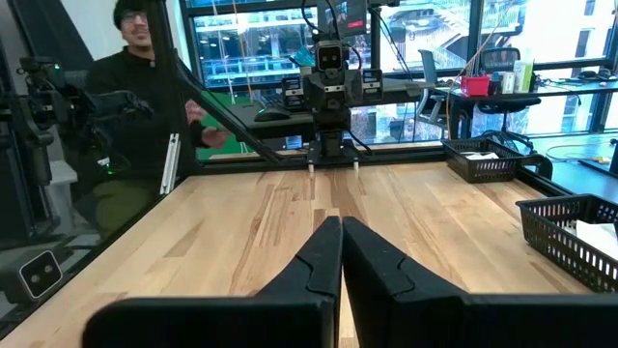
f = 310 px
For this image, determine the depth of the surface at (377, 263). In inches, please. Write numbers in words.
Three inches

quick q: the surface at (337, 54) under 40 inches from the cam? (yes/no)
Yes

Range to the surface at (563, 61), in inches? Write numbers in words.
One hundred twenty-four inches

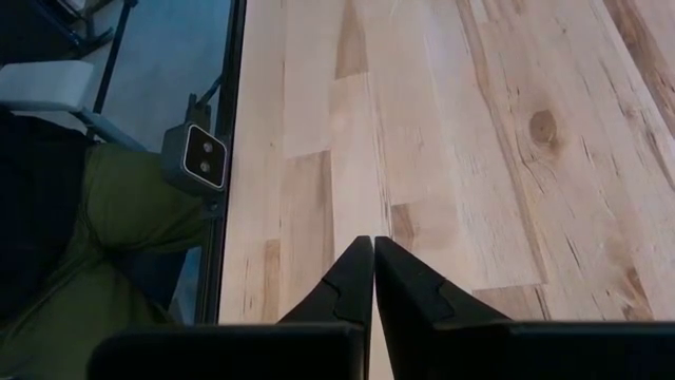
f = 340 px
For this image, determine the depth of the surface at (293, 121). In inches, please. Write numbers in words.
Twelve inches

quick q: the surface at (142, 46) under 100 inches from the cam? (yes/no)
Yes

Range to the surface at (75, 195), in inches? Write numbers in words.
Twenty-three inches

